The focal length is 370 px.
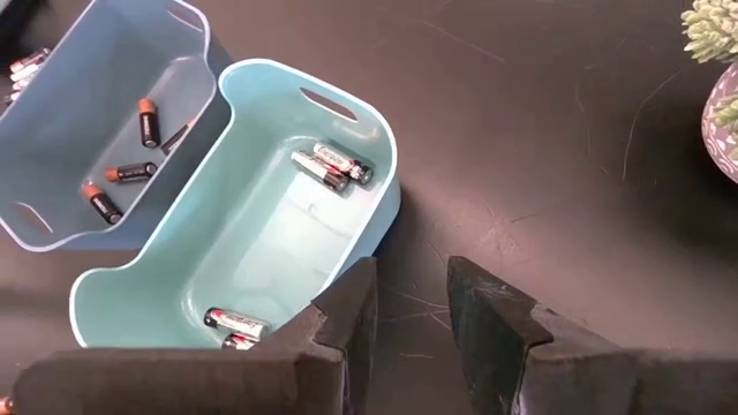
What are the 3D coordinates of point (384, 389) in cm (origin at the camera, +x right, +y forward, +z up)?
(0.8, 24.3, -11.6)

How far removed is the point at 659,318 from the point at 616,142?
111 millimetres

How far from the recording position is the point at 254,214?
30.2 centimetres

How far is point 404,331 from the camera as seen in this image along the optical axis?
25.0 cm

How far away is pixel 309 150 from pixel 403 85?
0.091 meters

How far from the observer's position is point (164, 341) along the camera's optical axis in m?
0.254

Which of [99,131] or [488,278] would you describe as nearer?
[488,278]

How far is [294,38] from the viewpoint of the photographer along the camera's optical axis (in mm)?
349

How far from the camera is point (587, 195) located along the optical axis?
24.0 centimetres

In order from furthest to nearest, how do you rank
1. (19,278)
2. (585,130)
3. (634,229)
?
1. (19,278)
2. (585,130)
3. (634,229)

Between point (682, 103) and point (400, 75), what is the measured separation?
0.631 feet

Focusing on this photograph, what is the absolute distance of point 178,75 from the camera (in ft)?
1.202

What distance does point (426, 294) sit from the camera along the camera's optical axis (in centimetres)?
25.2

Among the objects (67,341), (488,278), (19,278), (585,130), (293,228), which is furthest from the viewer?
(19,278)

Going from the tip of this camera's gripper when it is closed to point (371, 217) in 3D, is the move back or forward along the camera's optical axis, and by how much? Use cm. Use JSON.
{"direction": "forward", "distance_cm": 8.7}

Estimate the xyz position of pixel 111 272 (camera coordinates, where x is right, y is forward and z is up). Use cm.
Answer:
(-17.5, 24.9, -4.1)

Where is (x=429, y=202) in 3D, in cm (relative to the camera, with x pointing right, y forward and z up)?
(4.1, 26.9, 0.6)

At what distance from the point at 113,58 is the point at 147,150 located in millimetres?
84

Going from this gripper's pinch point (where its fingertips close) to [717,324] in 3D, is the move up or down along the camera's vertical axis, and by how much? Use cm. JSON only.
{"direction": "down", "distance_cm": 4.4}

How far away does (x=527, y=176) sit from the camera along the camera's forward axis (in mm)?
254

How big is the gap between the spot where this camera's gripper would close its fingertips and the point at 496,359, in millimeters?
42

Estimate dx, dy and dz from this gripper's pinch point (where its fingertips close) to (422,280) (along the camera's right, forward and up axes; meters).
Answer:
(0.023, 0.146, -0.029)

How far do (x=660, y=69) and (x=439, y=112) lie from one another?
147 mm

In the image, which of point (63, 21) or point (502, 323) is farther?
point (63, 21)

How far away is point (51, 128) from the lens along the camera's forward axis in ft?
1.063

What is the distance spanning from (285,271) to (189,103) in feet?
0.651

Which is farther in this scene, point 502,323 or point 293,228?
point 293,228
